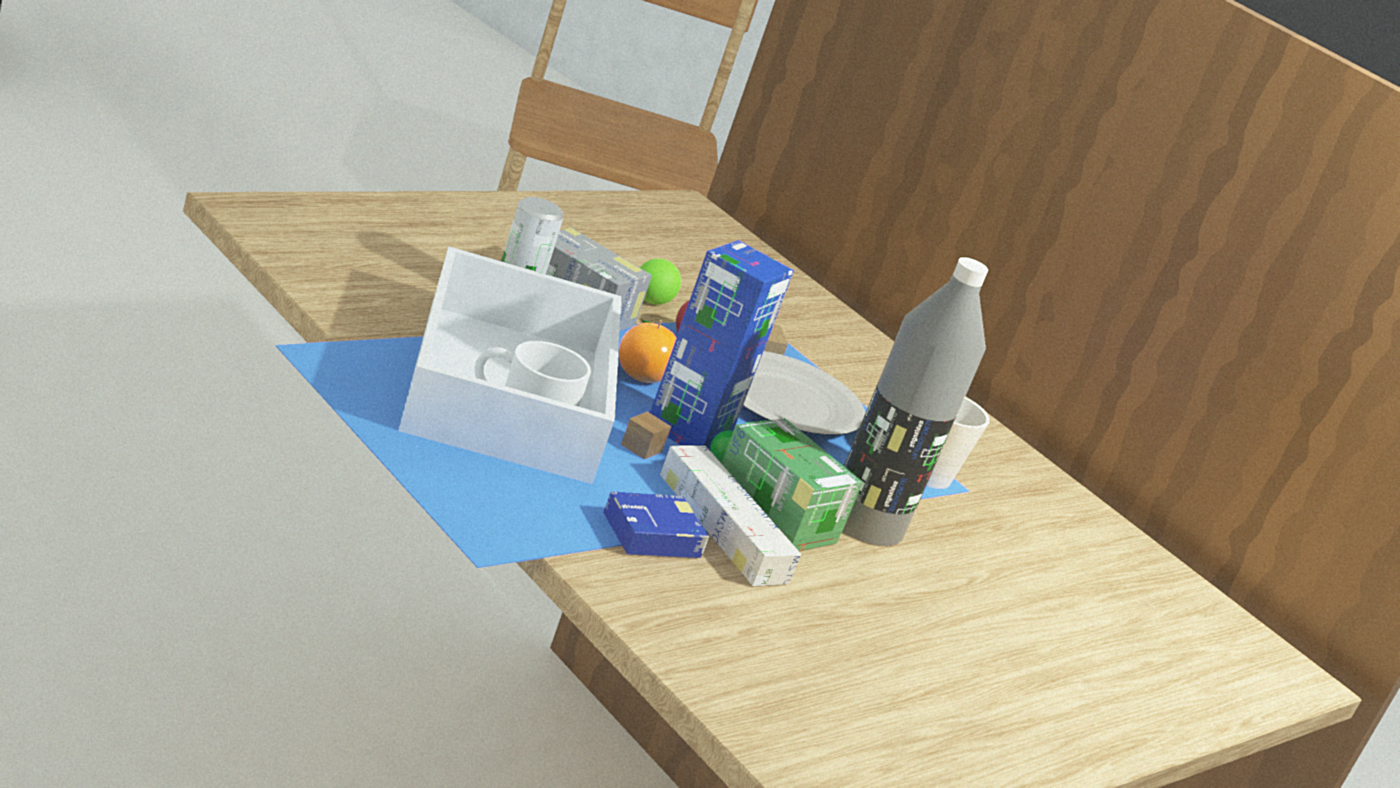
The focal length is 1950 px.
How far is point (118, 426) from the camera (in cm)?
335.7
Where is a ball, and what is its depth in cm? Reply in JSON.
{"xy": [661, 281], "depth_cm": 236.3}
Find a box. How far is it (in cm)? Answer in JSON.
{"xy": [792, 481], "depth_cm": 195.1}
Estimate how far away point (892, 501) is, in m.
2.014
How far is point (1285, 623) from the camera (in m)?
2.187
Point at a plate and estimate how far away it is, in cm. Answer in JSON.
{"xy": [803, 396], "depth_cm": 229.0}
